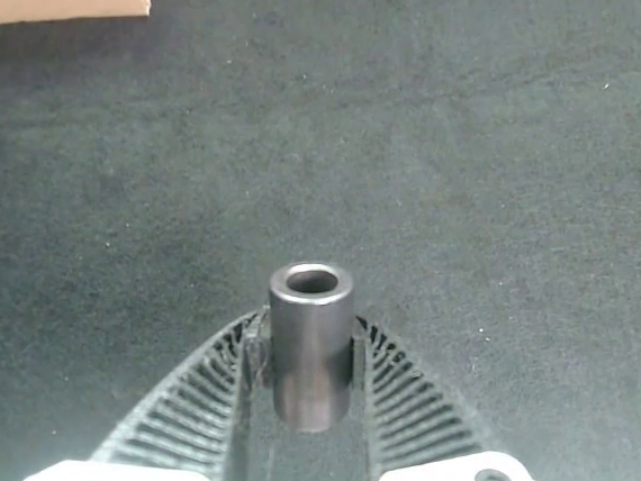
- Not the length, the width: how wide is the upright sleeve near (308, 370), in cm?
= 1.9
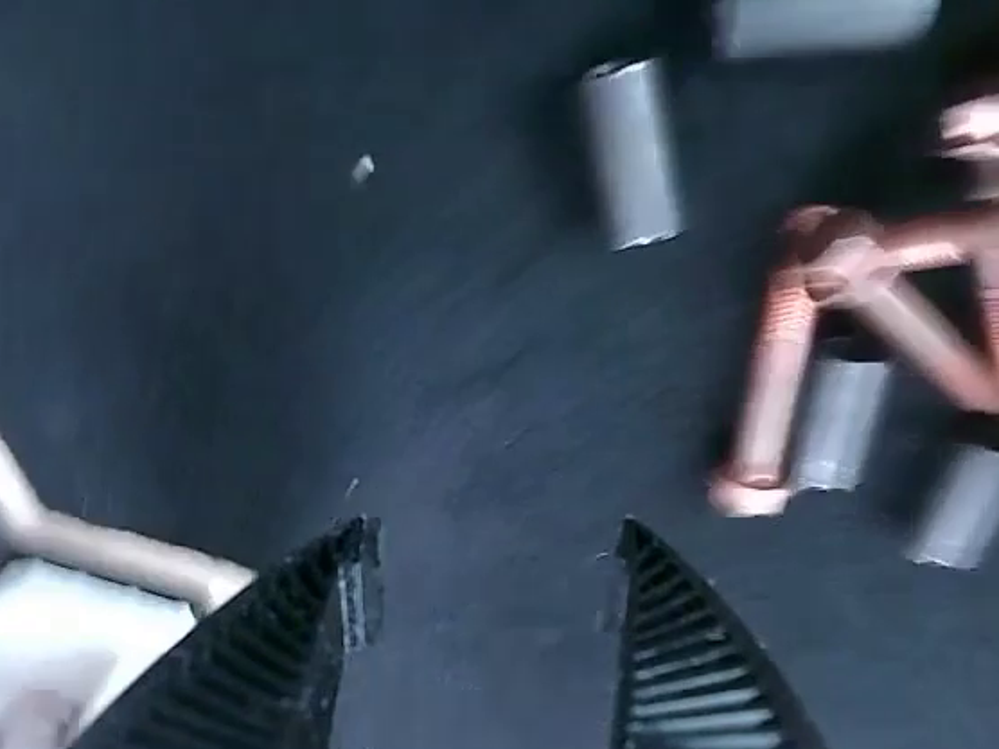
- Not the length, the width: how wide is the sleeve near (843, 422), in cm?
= 1.9
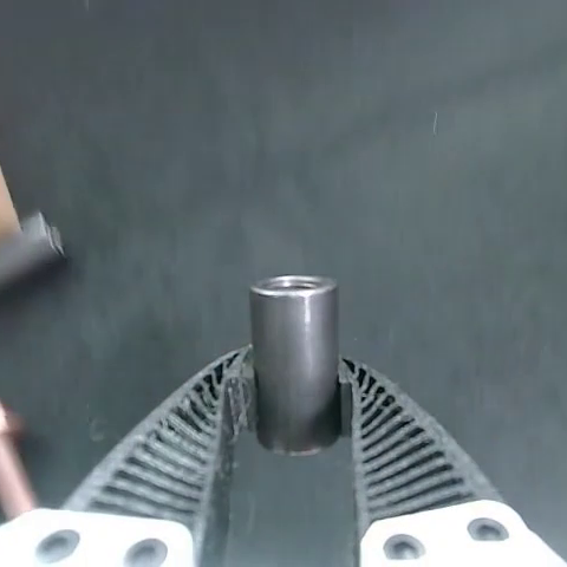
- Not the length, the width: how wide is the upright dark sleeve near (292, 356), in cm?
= 1.9
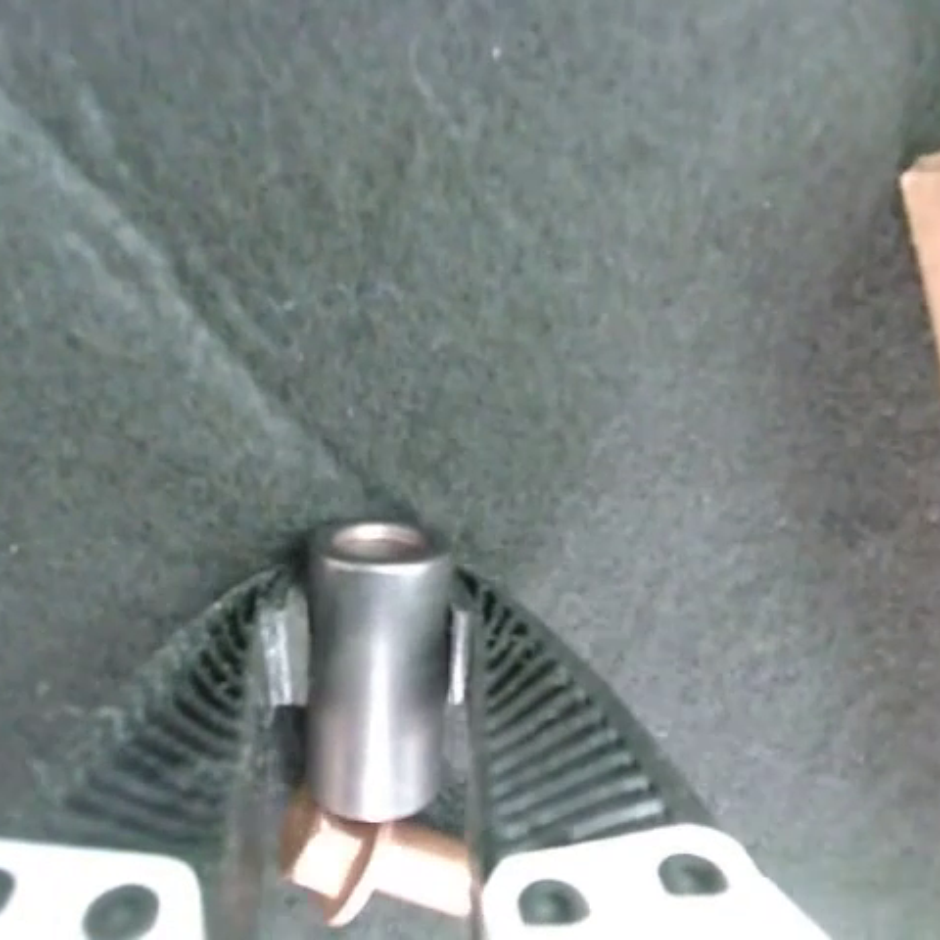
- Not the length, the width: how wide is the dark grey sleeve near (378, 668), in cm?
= 2.0
